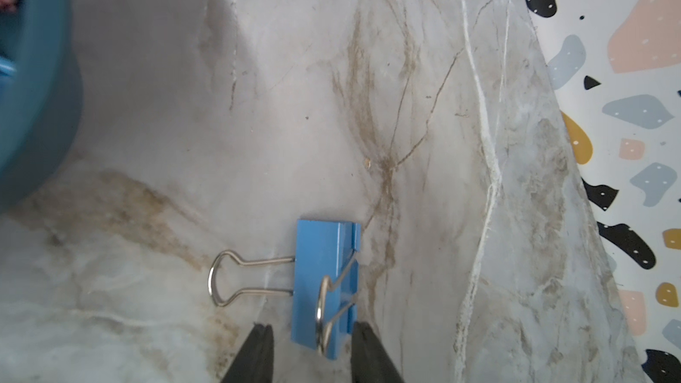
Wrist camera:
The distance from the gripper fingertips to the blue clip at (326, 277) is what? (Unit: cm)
roughly 2.8 centimetres
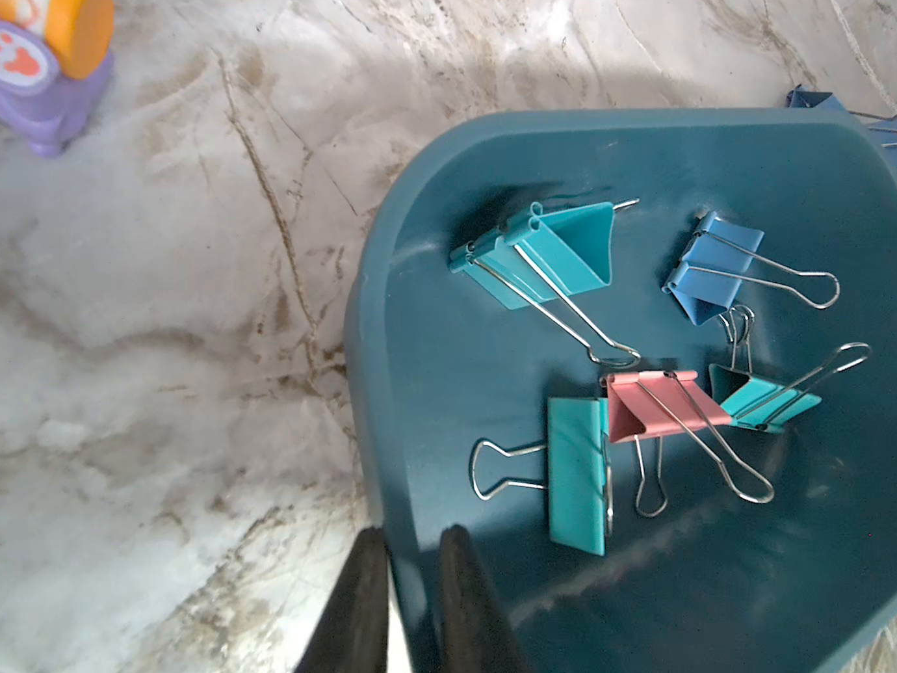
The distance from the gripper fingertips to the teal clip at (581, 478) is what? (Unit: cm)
roughly 8.8 centimetres
